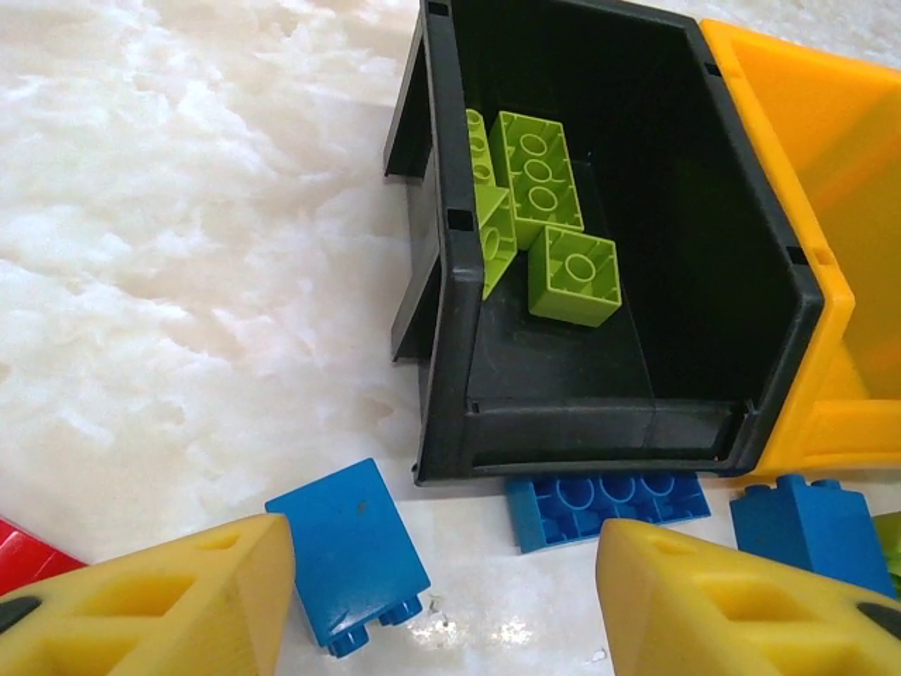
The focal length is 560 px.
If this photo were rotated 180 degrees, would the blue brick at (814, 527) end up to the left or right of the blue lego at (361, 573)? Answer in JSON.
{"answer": "left"}
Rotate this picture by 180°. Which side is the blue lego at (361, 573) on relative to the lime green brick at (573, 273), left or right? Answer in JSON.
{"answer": "right"}
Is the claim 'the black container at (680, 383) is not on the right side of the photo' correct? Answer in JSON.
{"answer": "no"}
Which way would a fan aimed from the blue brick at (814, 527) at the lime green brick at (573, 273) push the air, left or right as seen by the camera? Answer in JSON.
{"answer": "left"}
